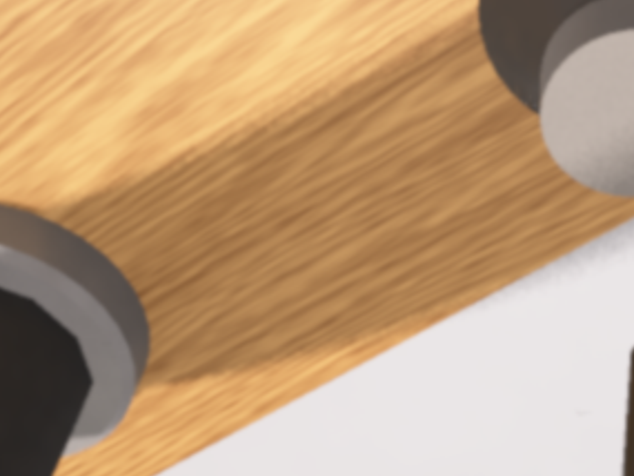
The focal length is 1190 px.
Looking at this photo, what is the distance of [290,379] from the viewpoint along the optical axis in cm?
38.9

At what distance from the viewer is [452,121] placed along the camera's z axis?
322 mm

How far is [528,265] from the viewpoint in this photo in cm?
34.7

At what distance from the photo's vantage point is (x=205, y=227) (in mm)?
358
